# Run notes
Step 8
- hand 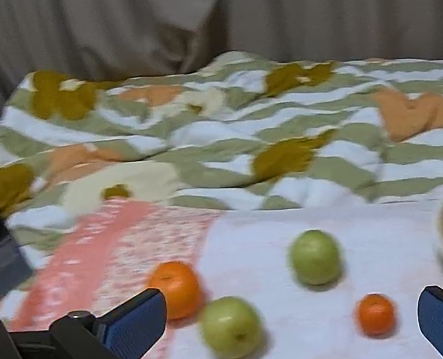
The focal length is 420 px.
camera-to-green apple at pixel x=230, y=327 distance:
33.3 cm
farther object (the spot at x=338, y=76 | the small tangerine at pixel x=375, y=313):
the spot at x=338, y=76
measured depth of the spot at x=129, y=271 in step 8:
47.7 cm
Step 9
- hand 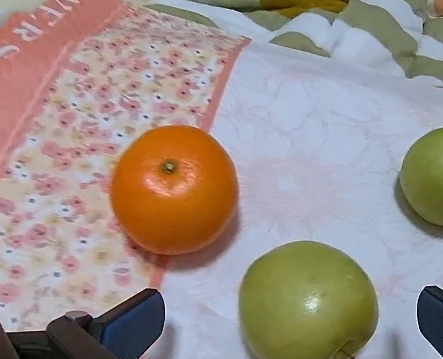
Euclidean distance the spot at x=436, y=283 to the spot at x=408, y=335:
3.3 cm
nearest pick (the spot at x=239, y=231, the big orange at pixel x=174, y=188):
the big orange at pixel x=174, y=188
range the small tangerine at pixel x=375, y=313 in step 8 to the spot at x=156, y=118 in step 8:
94.0 cm
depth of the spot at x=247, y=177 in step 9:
22.6 cm
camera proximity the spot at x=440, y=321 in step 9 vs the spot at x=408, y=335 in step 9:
the spot at x=440, y=321 in step 9
